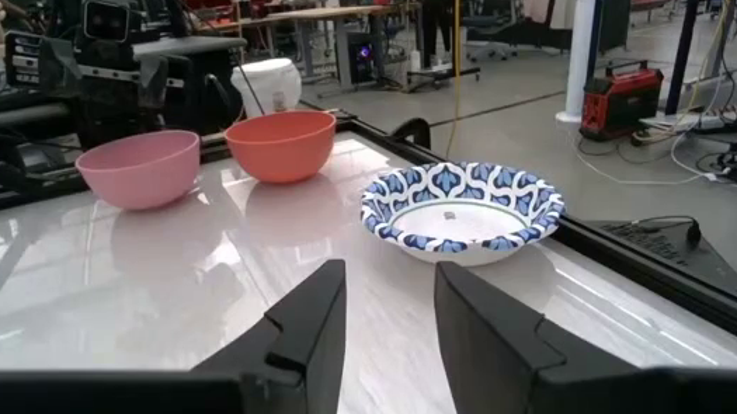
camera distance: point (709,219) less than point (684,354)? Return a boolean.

false

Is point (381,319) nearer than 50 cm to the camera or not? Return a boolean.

true

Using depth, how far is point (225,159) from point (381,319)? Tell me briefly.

Point (225,159) and point (381,319) are 47.7 cm apart.

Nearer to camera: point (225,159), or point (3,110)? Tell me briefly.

Depth-wise, of point (225,159) and point (3,110), the nearer is point (225,159).

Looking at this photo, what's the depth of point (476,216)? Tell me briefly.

The estimated depth of point (476,216) from the camera is 46.0 cm.

